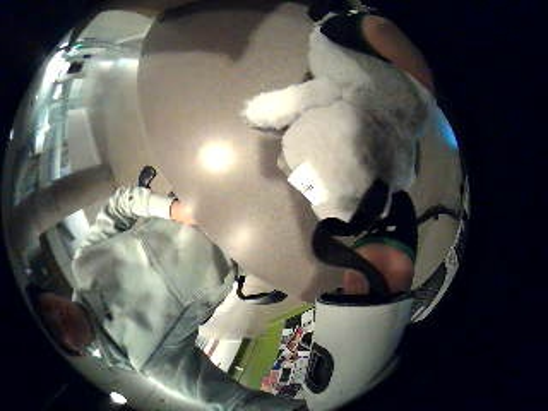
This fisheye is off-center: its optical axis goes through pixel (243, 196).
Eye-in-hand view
### dist the surface at (139, 235) to the surface at (163, 259), in mm?
102 millimetres.

### Need depth of the surface at (139, 269) from the camera. Report lengths in mm.
253 millimetres.

### How far is the surface at (163, 293) from where the picture was taken, in mm?
253 millimetres.

### Judging by depth only, is the surface at (144, 242) nearer to the viewer than the surface at (137, 283)?
No.

